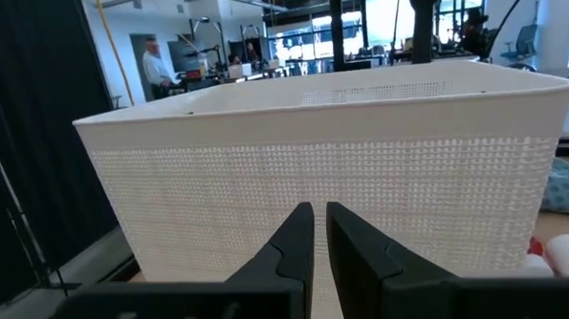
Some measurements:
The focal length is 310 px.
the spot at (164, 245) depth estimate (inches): 11.3
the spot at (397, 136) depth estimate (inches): 7.3
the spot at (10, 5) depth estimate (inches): 70.1
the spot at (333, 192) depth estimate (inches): 8.3
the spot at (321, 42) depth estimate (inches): 197.9
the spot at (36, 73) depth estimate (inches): 73.9
